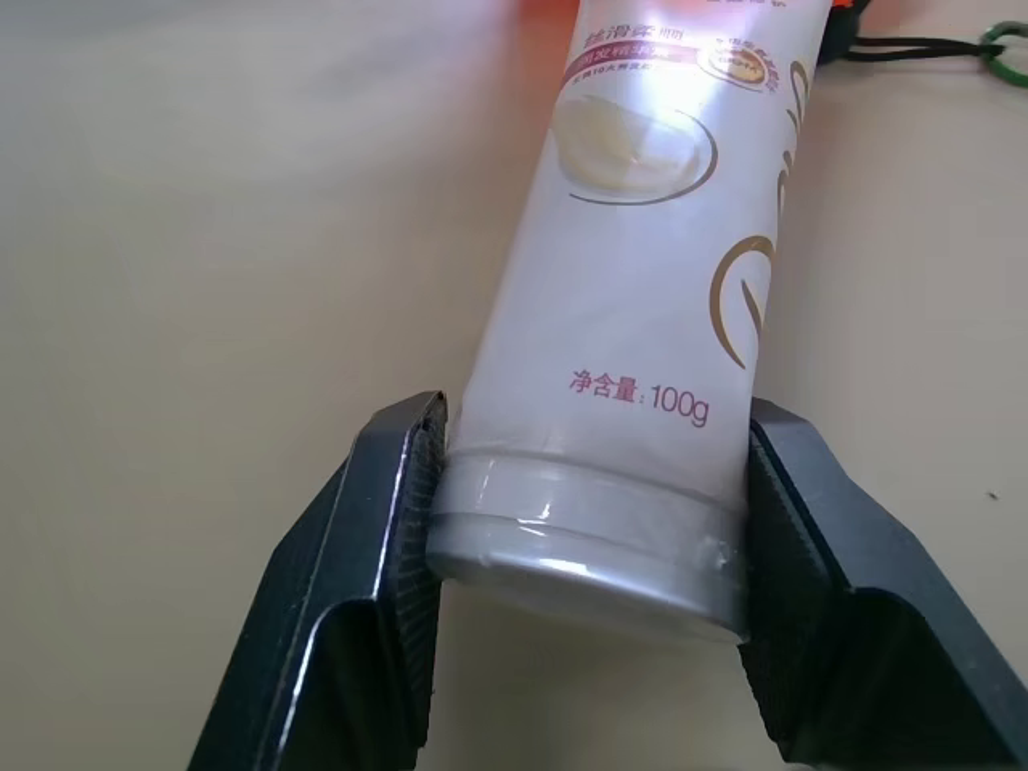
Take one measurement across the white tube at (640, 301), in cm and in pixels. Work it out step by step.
Actual span ≈ 3.8 cm
Edge pixels: (502, 282), (762, 318)
Span in the image = √((762 - 502)² + (318 - 282)²) = 262 px
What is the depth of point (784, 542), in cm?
6.7
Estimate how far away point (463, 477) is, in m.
0.078
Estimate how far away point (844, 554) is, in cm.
6.0
